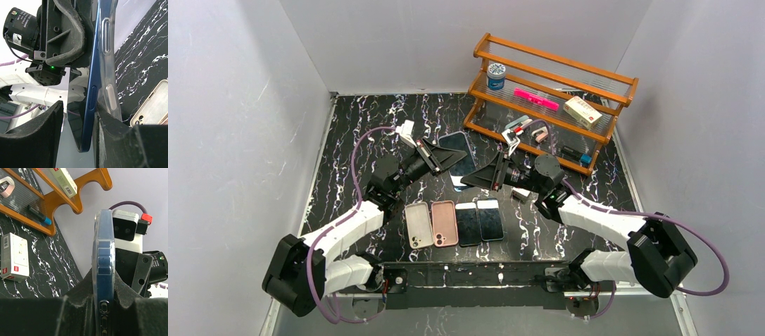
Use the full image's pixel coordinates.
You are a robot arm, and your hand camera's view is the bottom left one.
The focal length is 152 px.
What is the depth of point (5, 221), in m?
0.42
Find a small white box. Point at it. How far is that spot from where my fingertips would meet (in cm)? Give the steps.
Where the fingertips would meet: pixel (103, 271), depth ≈ 14.9 cm
Small white box: pixel (14, 257), depth ≈ 36.6 cm
Forward = object depth - fingertip depth = 36.6 - 14.9 = 21.7 cm
Right of the fingertips ≈ -22.0 cm
Down from the fingertips ≈ -0.8 cm
Total distance = √(forward² + right² + down²) = √(21.7² + (-22.0)² + (-0.8)²) = 30.9 cm
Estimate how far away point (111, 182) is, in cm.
55.0
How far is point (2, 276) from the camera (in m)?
0.35
